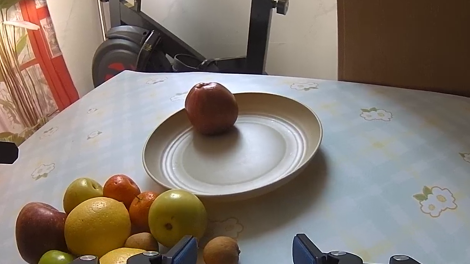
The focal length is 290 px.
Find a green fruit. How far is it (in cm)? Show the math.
Location: (177, 213)
Endpoints: (148, 225), (204, 208)
Span in pixels = sqrt((204 - 148)**2 + (225 - 208)**2) = 59 px
Actual span ~ 4.6 cm
Depth = focal length * actual span / span in pixels = 290 * 4.6 / 59 = 22.6 cm
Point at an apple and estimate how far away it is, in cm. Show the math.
Location: (212, 108)
Endpoints: (203, 82), (220, 133)
Span in pixels = sqrt((220 - 203)**2 + (133 - 82)**2) = 54 px
Actual span ~ 6.5 cm
Depth = focal length * actual span / span in pixels = 290 * 6.5 / 54 = 34.9 cm
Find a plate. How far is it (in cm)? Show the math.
Location: (274, 139)
Endpoints: (147, 173), (320, 123)
Span in pixels = sqrt((320 - 147)**2 + (173 - 123)**2) = 180 px
Actual span ~ 18.9 cm
Depth = focal length * actual span / span in pixels = 290 * 18.9 / 180 = 30.4 cm
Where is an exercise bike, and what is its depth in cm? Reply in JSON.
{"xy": [137, 44], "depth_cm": 94.3}
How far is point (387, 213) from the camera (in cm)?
22.7
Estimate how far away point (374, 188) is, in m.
0.25
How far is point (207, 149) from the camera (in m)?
0.33
